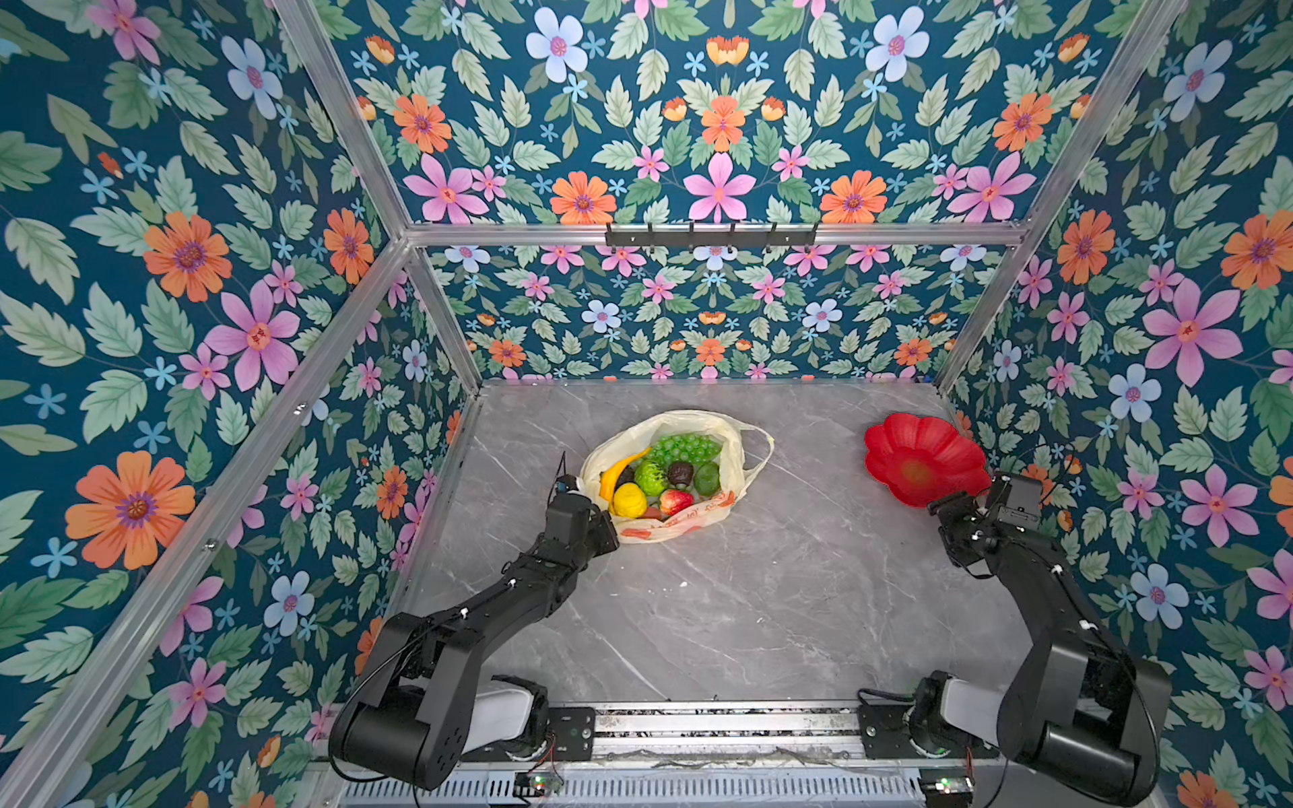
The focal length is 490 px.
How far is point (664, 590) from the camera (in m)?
0.903
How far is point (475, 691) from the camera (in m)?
0.557
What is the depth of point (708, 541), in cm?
96.7
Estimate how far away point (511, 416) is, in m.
1.174
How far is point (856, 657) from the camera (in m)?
0.831
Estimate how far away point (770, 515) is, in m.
1.003
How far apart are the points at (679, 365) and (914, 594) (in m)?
0.712
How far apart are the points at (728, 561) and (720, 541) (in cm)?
4.5
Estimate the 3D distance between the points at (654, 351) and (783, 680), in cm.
75.4
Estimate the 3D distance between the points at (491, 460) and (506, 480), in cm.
6.7
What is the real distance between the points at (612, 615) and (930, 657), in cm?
54.7
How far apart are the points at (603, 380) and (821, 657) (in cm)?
79.8
